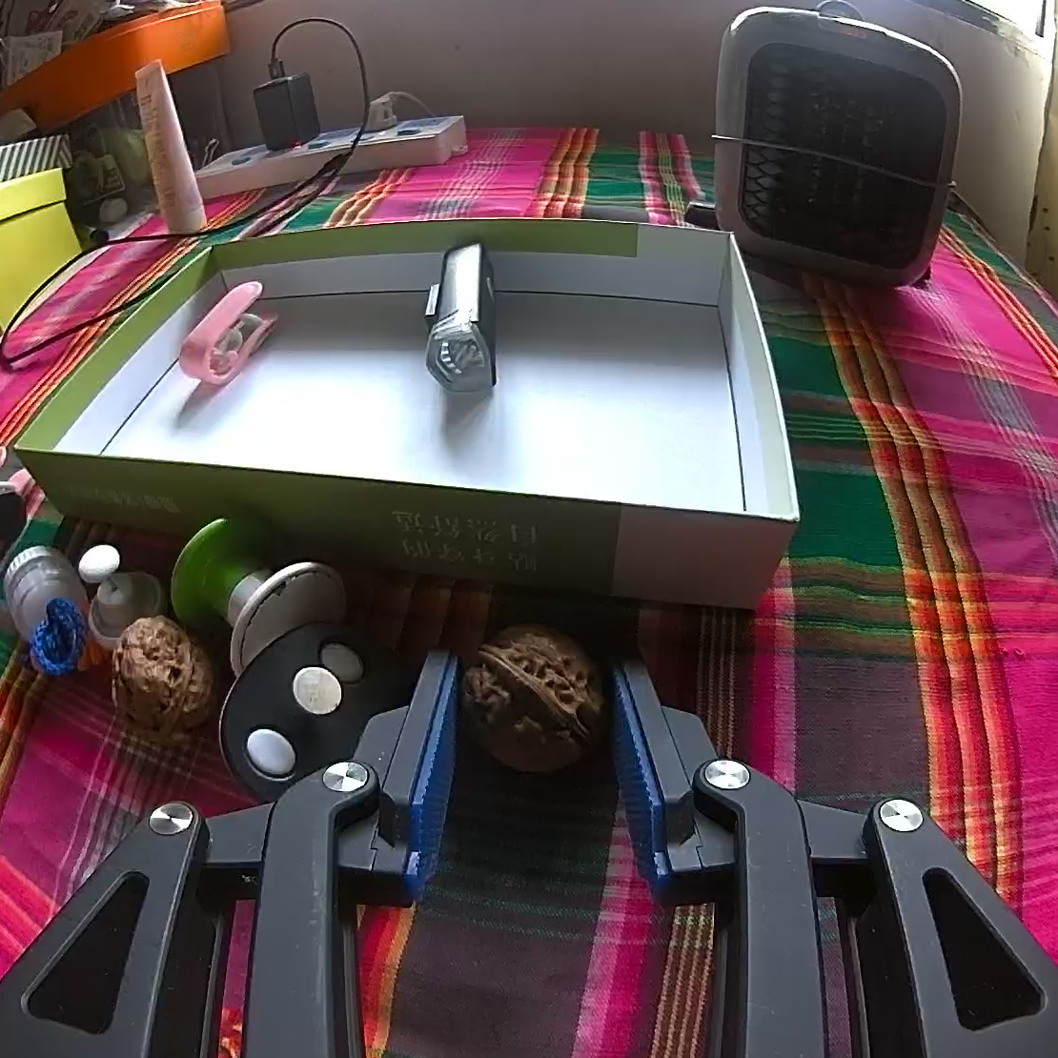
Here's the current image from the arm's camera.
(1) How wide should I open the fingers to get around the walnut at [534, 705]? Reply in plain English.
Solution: 2.8 cm, roughly.
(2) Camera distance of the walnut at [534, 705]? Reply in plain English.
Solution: Maybe 10.7 cm.
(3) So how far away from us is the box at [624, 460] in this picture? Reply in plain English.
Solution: 17.2 cm, roughly.
